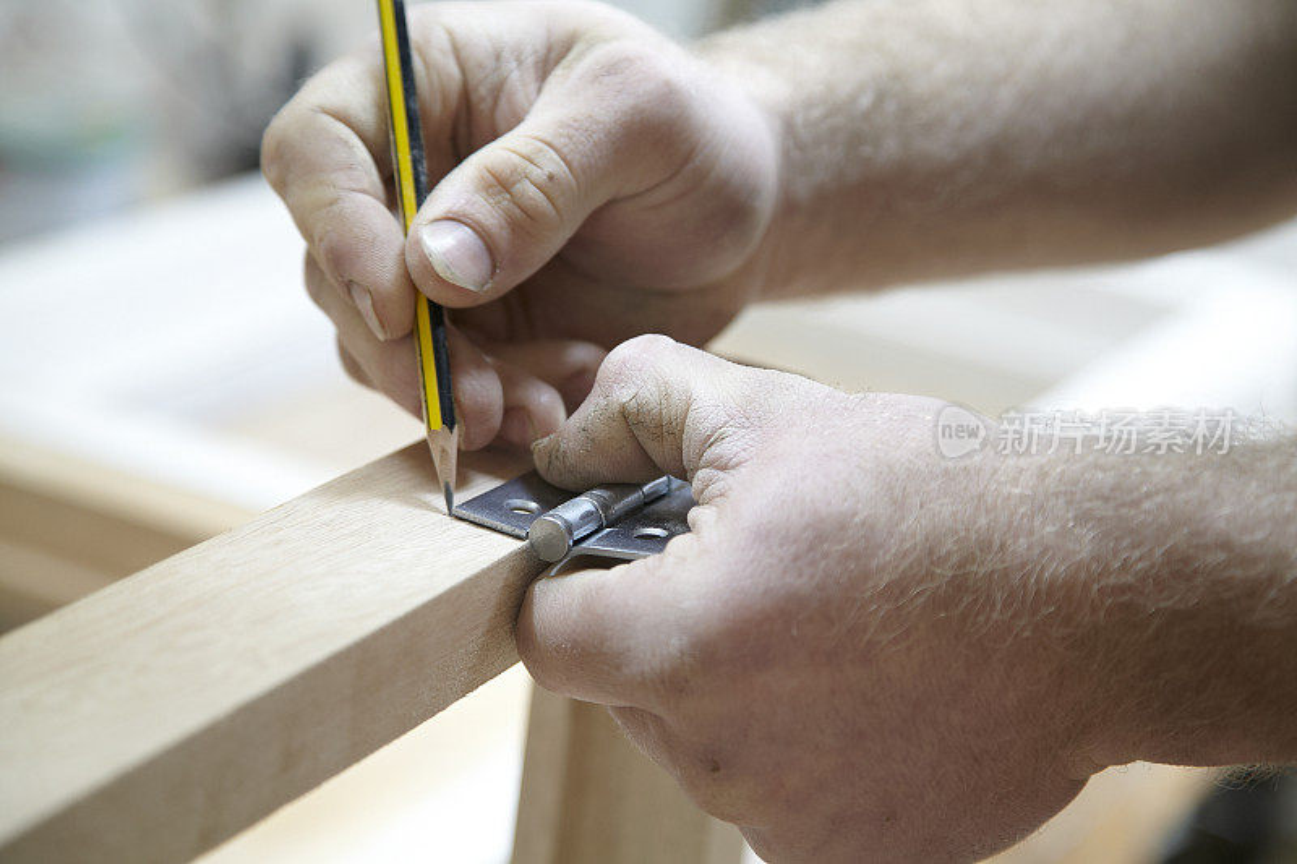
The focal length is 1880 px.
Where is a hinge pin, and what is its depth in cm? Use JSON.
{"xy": [589, 516], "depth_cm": 44.2}
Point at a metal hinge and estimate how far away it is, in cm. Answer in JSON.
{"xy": [584, 517], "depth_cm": 44.0}
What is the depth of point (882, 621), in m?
0.432
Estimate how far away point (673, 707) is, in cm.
43.1
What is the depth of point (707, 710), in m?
0.431
